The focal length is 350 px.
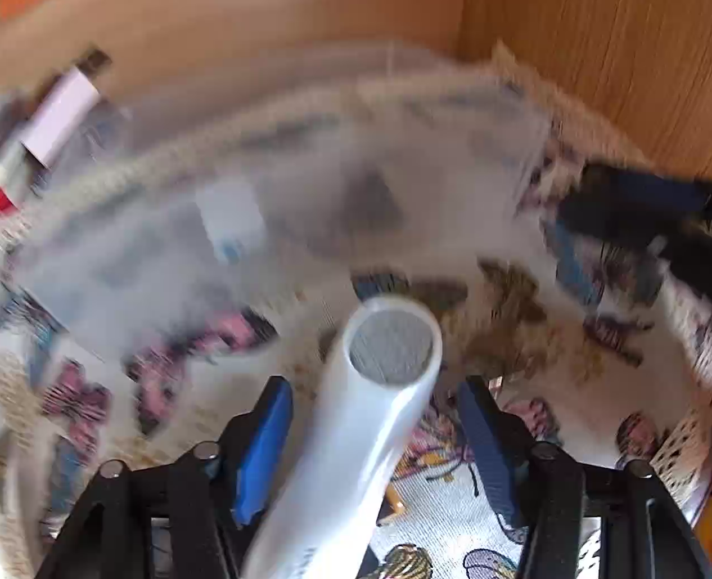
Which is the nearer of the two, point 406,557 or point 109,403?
point 406,557

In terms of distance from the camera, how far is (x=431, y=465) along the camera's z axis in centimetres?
11.9

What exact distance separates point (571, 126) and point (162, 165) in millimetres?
398

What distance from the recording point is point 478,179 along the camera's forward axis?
22.7 centimetres

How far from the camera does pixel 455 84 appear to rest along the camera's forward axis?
1.065 ft

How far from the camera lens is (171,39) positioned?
8.84 inches

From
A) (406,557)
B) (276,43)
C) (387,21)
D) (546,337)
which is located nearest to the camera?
(406,557)

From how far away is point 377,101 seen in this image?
0.30 meters

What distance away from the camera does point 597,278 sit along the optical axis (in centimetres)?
17.6

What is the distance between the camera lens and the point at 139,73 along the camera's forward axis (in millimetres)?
231

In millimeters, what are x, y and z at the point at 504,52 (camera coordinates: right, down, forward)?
(166, -276, 302)

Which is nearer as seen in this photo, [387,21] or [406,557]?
[406,557]

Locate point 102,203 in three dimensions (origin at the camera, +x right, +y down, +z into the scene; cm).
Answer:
(-19.5, -6.6, 20.6)

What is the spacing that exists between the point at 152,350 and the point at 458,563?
0.16m

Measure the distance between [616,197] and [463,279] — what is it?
0.10 meters

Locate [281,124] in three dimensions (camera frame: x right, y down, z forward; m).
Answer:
(-0.066, -0.143, 0.272)

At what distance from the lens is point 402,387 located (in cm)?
10.8

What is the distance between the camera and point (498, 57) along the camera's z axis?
1.041 ft

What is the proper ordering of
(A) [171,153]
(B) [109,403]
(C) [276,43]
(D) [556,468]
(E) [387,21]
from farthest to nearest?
(E) [387,21]
(C) [276,43]
(A) [171,153]
(B) [109,403]
(D) [556,468]

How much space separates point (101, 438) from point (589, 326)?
253mm

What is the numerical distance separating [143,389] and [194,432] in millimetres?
35

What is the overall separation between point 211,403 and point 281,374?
0.110 ft

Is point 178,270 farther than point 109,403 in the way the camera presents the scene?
Yes
